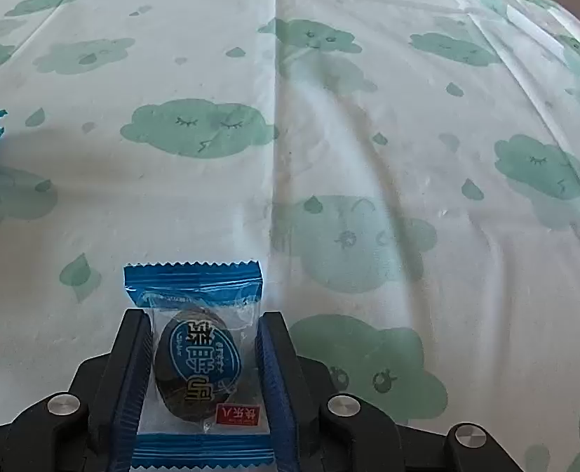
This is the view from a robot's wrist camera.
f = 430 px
Locate a white cloud-print cloth and estimate the distance from the camera (cm). -> [338, 129], 21cm
Which is nearer in depth, pixel [546, 178] or pixel [322, 384]? -> Pixel [322, 384] sits closer.
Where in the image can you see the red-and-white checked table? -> I can't spot any red-and-white checked table.
As seen in the photo, which lies farther from the camera: the dark egg-shaped snack or pixel [528, 326]? -> Pixel [528, 326] is the farther one.
Depth reading at pixel [344, 2]? -> Around 31cm.
